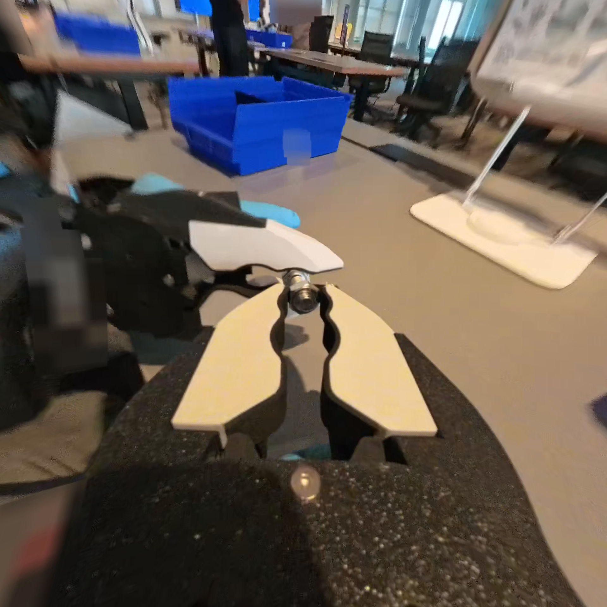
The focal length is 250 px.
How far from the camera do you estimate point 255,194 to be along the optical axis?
1.351 feet

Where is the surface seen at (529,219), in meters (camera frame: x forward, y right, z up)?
(0.428, 0.379, 0.141)

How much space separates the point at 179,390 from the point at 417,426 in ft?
0.211

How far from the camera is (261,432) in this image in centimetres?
7.2

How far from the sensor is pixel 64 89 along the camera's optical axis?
1.186 metres

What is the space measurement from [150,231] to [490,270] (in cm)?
36.8

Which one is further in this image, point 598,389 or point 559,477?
point 598,389

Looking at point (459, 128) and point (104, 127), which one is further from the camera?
point (459, 128)

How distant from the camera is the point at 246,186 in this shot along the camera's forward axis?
1.403 ft

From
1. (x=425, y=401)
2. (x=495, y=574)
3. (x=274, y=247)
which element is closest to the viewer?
(x=495, y=574)

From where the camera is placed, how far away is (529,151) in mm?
3606

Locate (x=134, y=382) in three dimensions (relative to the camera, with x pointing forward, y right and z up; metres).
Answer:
(0.226, -0.150, -0.070)

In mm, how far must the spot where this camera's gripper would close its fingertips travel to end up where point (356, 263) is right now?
183

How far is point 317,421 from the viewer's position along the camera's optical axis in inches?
7.16

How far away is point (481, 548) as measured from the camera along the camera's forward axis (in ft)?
0.140

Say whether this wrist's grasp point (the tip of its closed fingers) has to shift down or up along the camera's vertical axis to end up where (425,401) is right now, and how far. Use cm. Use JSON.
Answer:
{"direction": "down", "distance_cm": 3.6}

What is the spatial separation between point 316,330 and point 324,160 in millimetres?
449

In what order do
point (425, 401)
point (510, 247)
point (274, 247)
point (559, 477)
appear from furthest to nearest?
point (510, 247) > point (559, 477) > point (274, 247) > point (425, 401)

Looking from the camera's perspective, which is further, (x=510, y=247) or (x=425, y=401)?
(x=510, y=247)

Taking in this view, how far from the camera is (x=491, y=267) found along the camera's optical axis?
0.326m

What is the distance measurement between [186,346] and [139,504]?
183 millimetres

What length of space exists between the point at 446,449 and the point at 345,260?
0.875 ft

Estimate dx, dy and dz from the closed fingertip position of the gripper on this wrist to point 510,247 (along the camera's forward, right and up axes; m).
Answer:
(0.211, 0.289, 0.070)

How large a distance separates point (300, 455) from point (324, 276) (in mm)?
182

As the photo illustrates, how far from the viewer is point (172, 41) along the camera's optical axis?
374.1 centimetres

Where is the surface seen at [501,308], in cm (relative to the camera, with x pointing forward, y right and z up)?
(27.5, 21.4, -0.5)

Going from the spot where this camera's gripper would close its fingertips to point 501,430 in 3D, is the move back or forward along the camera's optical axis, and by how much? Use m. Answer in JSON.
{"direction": "forward", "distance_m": 0.041}
